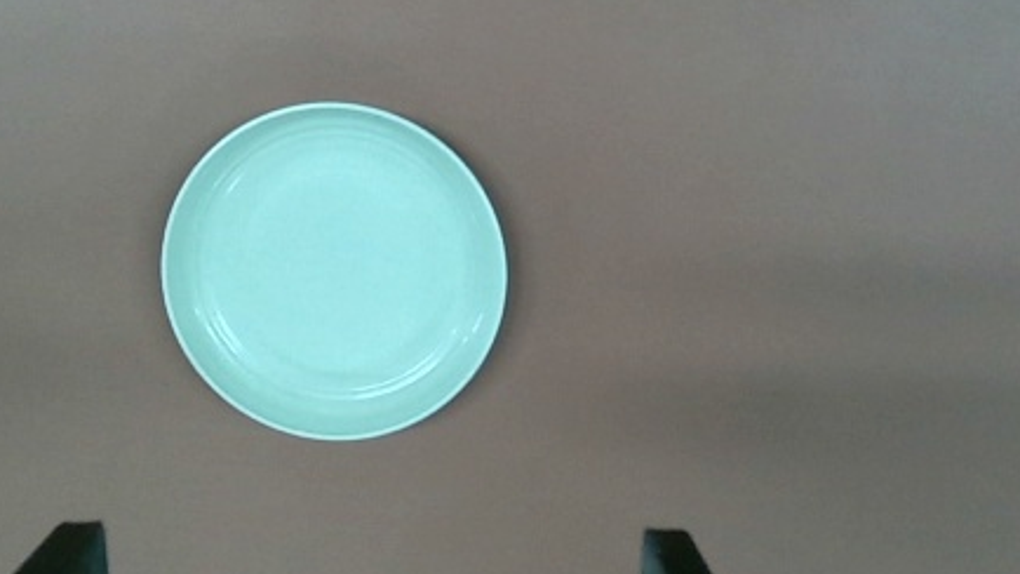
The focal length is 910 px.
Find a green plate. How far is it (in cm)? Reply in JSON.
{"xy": [334, 269], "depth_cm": 53.9}
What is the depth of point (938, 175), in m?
0.519
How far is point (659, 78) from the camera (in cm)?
51.7
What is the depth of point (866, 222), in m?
0.525
